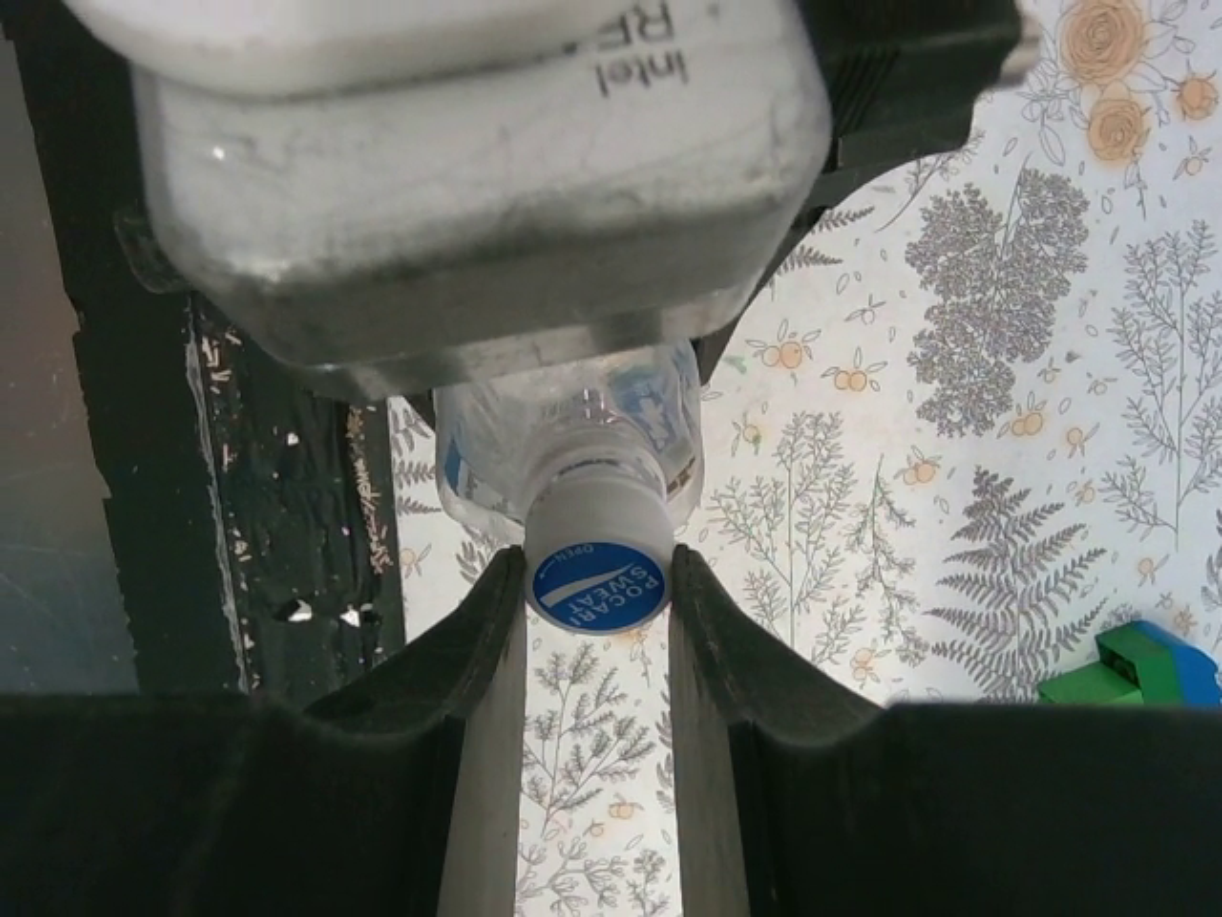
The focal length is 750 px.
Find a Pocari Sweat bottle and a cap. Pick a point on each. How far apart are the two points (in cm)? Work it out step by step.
Pocari Sweat bottle: at (575, 459), depth ≈ 15.0 cm
Cap: at (600, 533), depth ≈ 13.4 cm
Gap across the image ≈ 1.4 cm
Depth gap = 15.0 - 13.4 = 1.6 cm
Distance = √(gap across the image² + depth gap²) = √(1.4² + 1.6²) = 2.1 cm
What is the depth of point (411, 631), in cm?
39.0
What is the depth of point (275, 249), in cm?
4.1
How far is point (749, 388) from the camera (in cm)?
37.0
